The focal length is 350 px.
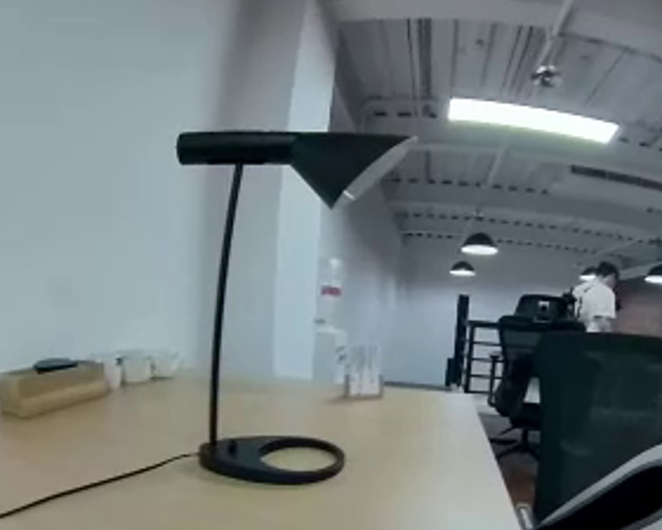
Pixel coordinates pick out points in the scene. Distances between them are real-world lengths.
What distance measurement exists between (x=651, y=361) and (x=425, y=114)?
3.41m

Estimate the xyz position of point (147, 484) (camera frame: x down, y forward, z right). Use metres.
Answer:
(0.258, 0.381, -0.248)

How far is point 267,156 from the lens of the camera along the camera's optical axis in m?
0.51

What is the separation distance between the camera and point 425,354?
14.761ft

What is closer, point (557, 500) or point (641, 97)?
point (557, 500)

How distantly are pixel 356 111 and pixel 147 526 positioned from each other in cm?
342.0

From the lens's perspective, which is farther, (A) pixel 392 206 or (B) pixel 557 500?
(A) pixel 392 206

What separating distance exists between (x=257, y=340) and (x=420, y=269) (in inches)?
142.16

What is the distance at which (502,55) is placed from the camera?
2466mm

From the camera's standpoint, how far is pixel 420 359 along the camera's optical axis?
14.759 feet

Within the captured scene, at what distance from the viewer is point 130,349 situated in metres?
1.04

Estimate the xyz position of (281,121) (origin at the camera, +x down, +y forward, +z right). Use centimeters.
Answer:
(-61.3, 157.4, -21.5)

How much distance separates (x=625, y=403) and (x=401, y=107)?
134.66 inches

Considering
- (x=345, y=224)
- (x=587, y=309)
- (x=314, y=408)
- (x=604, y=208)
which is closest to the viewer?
(x=314, y=408)

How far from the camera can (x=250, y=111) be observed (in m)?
1.60

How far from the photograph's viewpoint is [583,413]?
522 mm

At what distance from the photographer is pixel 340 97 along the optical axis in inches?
109.46

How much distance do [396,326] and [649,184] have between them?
355.2cm

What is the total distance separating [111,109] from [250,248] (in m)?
0.71

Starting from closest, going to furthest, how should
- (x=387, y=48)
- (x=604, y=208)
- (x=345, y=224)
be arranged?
(x=387, y=48) < (x=345, y=224) < (x=604, y=208)

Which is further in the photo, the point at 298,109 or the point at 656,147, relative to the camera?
the point at 656,147

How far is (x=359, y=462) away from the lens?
18.34 inches

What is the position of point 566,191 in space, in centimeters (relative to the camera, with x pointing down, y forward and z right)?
(-102.3, 379.7, 270.6)
